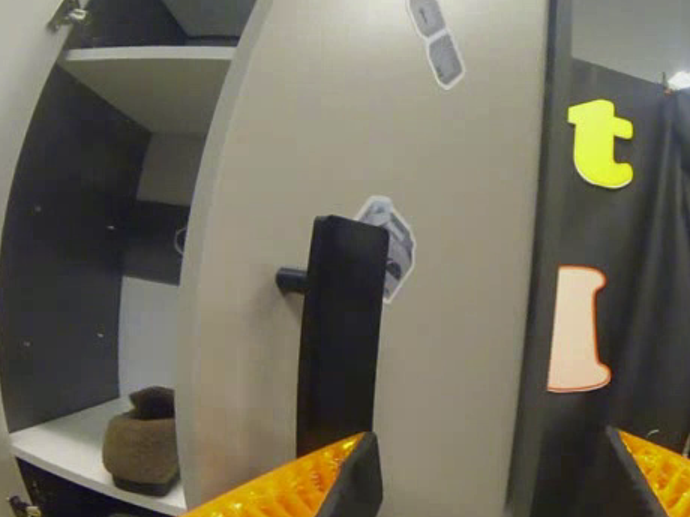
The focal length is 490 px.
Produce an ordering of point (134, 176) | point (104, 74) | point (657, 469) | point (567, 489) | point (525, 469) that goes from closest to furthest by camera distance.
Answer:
1. point (657, 469)
2. point (525, 469)
3. point (104, 74)
4. point (134, 176)
5. point (567, 489)

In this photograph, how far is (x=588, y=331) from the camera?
90.4 centimetres

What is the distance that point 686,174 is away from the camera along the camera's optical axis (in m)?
0.961

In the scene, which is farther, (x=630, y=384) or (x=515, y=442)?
(x=630, y=384)

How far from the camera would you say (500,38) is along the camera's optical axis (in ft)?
0.956

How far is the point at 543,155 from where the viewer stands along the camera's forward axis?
1.062 feet

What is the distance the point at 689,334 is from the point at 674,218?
335 millimetres

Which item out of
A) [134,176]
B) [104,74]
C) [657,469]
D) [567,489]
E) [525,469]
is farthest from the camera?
[567,489]

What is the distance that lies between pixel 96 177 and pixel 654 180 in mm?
1173

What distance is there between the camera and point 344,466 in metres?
0.134

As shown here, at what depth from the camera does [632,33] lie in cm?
105.1

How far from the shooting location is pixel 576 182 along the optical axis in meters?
0.986

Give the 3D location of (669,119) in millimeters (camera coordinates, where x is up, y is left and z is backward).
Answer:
(437, -852, -1026)

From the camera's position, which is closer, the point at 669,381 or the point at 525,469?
the point at 525,469

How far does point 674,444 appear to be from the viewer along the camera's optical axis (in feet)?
2.719

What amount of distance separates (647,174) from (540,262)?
0.936 m

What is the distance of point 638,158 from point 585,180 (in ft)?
0.627

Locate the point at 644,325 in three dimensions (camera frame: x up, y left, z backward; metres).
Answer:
(-0.182, -0.654, -0.910)

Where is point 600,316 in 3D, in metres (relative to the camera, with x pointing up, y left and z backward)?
(-0.150, -0.539, -0.917)

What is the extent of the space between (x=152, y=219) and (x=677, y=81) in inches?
53.75

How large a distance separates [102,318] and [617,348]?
0.975 metres

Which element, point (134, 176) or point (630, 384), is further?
point (630, 384)

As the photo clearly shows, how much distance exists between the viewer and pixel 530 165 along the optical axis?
12.60 inches
